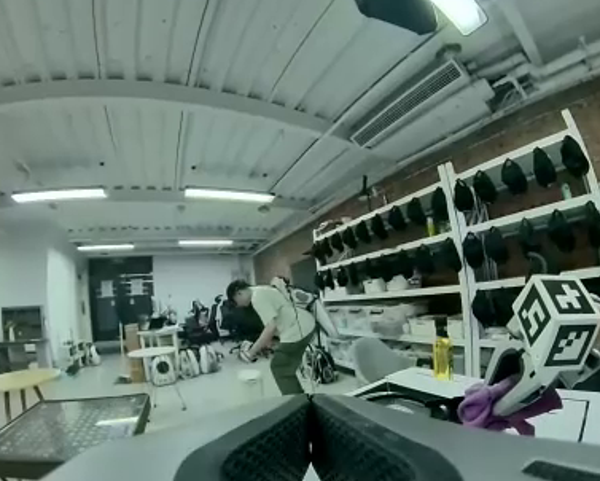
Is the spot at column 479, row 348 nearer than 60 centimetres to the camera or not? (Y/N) N.
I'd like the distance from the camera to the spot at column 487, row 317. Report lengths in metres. That's 1.430 metres.
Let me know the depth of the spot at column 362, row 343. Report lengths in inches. Looks like 52.4 inches.
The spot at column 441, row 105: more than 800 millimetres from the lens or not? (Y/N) Y.
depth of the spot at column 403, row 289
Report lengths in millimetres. The spot at column 403, row 289 sits about 2243 millimetres away.
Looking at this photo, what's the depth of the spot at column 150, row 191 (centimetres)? It's 349.9 centimetres away.
